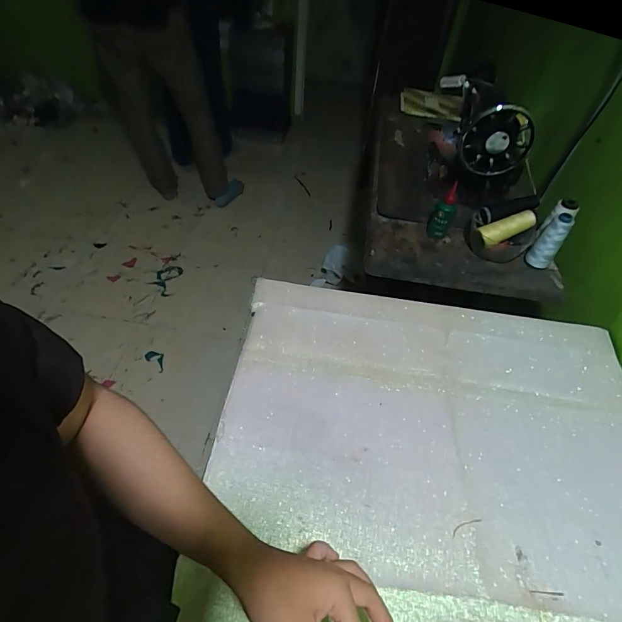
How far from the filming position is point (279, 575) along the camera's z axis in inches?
11.33

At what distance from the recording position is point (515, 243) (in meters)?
0.749

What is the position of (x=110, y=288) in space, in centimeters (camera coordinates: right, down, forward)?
(-83.4, -9.3, 162.5)

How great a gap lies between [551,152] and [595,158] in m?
0.187

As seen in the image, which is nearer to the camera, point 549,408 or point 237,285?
point 549,408

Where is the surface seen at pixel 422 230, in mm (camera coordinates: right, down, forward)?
(236, -172, 830)

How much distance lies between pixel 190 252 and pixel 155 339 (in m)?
0.471

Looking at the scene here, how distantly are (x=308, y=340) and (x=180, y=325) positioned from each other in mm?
1057

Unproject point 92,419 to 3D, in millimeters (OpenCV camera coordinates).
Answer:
(-181, 90, 322)

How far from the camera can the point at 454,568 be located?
1.417ft

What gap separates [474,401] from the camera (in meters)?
0.575

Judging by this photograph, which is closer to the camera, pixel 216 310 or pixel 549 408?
pixel 549 408

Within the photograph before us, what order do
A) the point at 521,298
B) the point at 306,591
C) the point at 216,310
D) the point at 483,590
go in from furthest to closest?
1. the point at 216,310
2. the point at 521,298
3. the point at 483,590
4. the point at 306,591

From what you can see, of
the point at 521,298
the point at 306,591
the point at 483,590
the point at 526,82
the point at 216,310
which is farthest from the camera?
the point at 216,310

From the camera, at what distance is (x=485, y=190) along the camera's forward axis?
80.2 centimetres

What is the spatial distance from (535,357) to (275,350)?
1.344 feet

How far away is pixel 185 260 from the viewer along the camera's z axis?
5.719 ft

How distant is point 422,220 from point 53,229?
5.831 feet

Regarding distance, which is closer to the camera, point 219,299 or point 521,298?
point 521,298

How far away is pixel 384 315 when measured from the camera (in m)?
0.653

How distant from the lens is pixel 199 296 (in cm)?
164.3

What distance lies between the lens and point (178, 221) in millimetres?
1908

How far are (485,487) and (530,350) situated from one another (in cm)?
24.2
